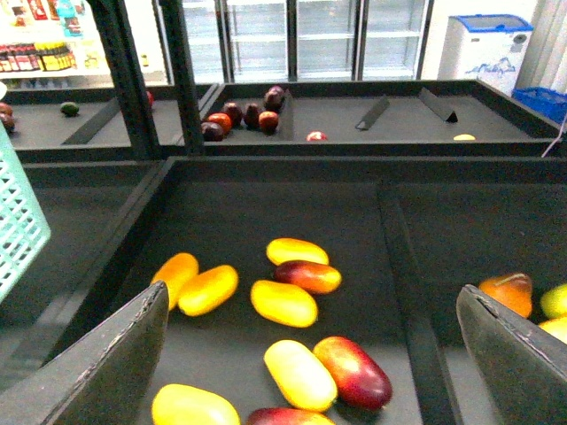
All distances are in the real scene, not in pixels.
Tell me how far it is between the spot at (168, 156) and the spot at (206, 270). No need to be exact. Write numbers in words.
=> Forty-eight centimetres
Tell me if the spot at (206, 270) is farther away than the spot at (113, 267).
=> Yes
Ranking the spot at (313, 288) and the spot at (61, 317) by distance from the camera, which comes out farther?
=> The spot at (313, 288)
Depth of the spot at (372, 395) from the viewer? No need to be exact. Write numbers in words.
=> Forty-four centimetres
